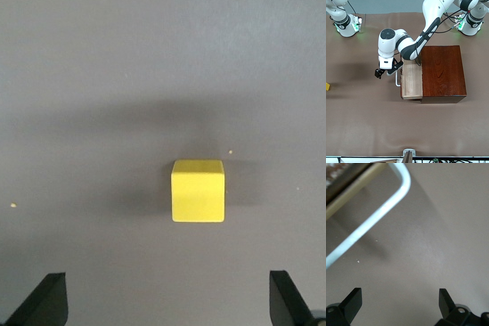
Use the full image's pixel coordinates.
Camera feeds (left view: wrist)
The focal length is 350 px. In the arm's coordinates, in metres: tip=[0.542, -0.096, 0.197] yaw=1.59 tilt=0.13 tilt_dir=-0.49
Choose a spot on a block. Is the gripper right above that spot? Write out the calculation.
Block: at (197, 191)
Where the gripper would land: (188, 177)
Offset right in the image ≈ 0.009 m
Offset up in the image ≈ -0.013 m
Image right, in the arm's axes = (cos(yaw), sin(yaw)) = (cos(1.59), sin(1.59)) = (-0.019, 1.000)
Image up, in the arm's axes = (-sin(yaw), cos(yaw)) = (-1.000, -0.019)
Move = offset right · image right + offset up · image up = 0.009 · (-0.019, 1.000) + (-0.013) · (-1.000, -0.019) = (0.013, 0.009) m
Goal = tip + move = (0.542, -0.096) + (0.013, 0.009) = (0.555, -0.087) m
Length of the move = √(0.013² + 0.009²) = 0.016 m
Lined up (within 0.02 m)? 0.016 < 0.02, so yes
